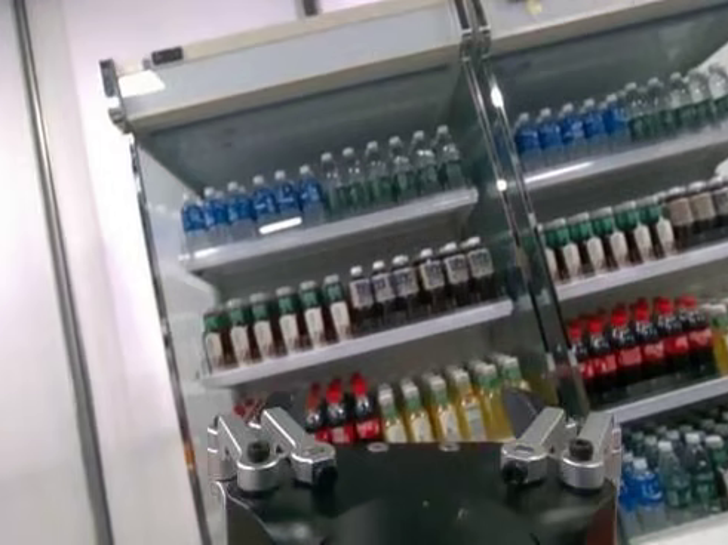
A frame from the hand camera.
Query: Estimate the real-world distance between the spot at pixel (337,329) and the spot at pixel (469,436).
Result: Around 0.46 m
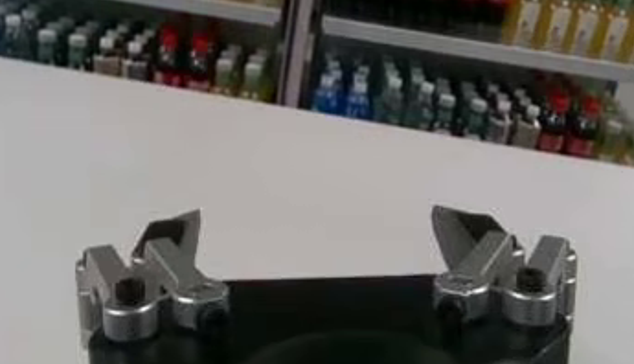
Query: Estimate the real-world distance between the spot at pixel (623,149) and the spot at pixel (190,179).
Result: Around 1.35 m
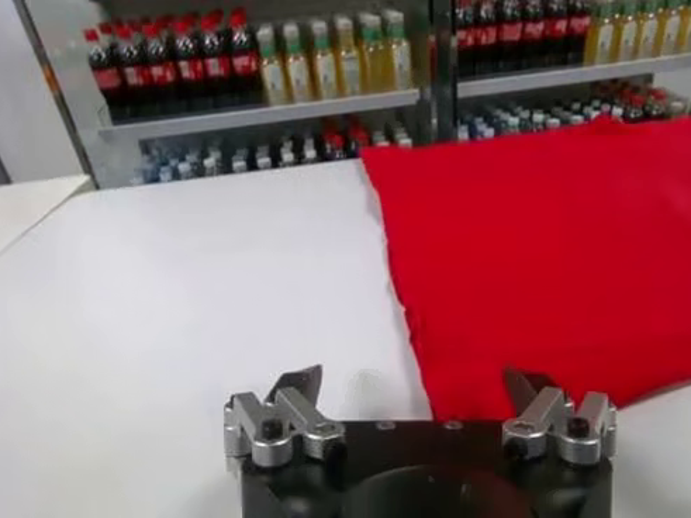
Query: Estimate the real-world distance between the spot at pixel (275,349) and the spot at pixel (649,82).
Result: Around 1.95 m
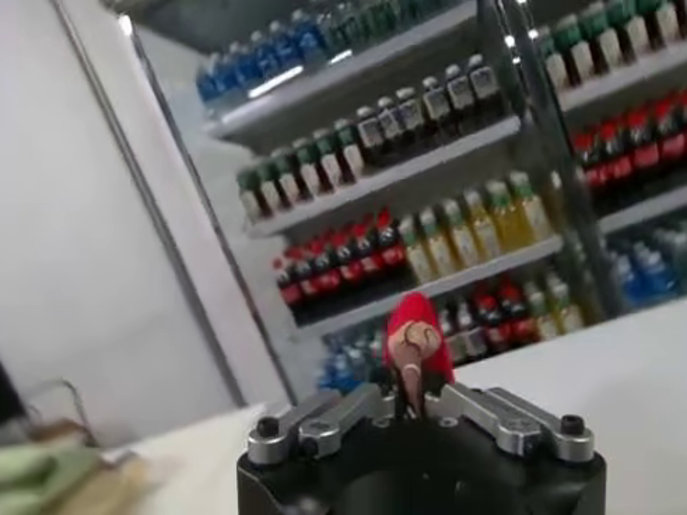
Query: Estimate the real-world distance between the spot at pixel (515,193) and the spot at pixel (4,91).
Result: Around 2.44 m
